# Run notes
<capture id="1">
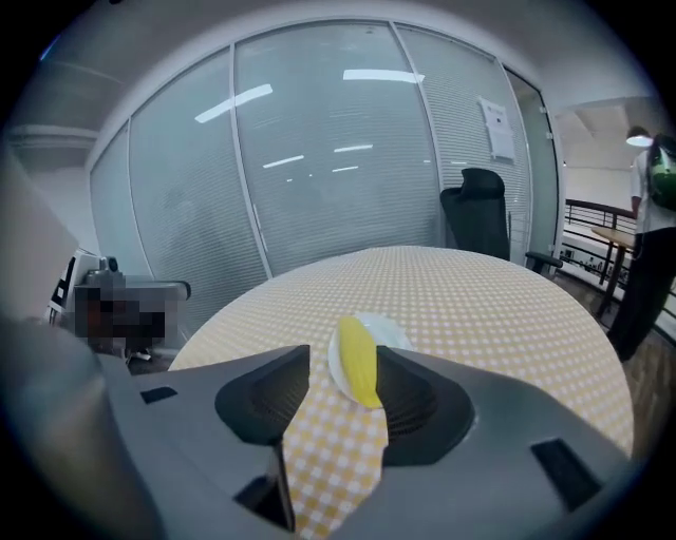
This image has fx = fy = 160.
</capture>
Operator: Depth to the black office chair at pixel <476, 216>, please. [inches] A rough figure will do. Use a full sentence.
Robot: Relative to the camera, the black office chair at pixel <476, 216> sits at a depth of 27 in.
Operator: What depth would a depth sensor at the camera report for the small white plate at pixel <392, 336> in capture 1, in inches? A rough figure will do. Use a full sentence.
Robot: The distance from the camera to the small white plate at pixel <392, 336> in capture 1 is 10 in.
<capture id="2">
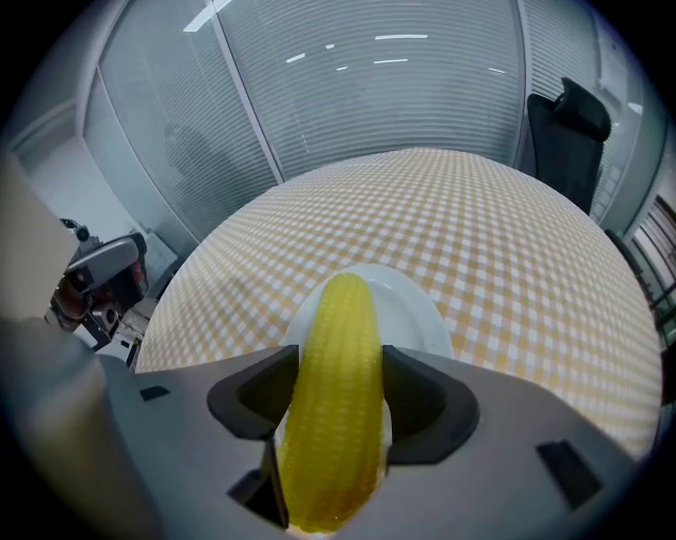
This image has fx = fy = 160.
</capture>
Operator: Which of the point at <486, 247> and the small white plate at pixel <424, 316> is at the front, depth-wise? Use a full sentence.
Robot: The point at <486, 247> and the small white plate at pixel <424, 316> differ in depth, and the closer of them is the small white plate at pixel <424, 316>.
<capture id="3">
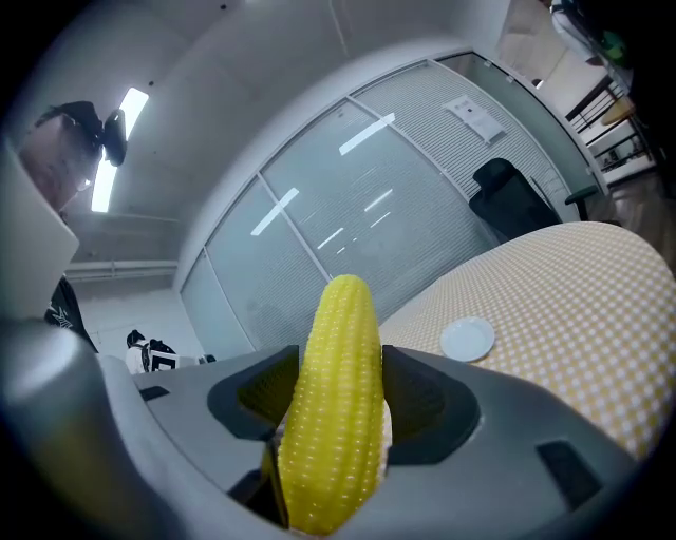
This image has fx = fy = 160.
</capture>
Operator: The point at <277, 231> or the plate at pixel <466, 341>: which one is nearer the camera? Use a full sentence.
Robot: Of the two, the point at <277, 231> and the plate at pixel <466, 341>, the one nearest the camera is the plate at pixel <466, 341>.
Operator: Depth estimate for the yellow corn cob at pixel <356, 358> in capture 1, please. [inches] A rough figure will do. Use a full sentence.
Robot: The distance from the camera to the yellow corn cob at pixel <356, 358> in capture 1 is 8 in.
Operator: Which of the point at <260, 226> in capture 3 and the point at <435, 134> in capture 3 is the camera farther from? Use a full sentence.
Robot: Between the point at <260, 226> in capture 3 and the point at <435, 134> in capture 3, the greater distance from the camera belongs to the point at <260, 226> in capture 3.
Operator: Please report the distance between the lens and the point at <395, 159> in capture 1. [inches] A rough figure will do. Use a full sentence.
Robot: The point at <395, 159> in capture 1 has a depth from the camera of 29 in.
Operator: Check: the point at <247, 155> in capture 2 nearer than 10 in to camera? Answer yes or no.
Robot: no
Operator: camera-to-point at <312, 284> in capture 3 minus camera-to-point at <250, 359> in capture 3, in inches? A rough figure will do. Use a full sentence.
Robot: Measured from the camera, the point at <312, 284> in capture 3 sits behind the point at <250, 359> in capture 3 by 44 in.
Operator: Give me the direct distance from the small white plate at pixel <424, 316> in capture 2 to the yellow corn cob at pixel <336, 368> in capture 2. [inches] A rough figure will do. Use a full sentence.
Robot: A string stretched from the small white plate at pixel <424, 316> in capture 2 to the yellow corn cob at pixel <336, 368> in capture 2 would measure 3 in.
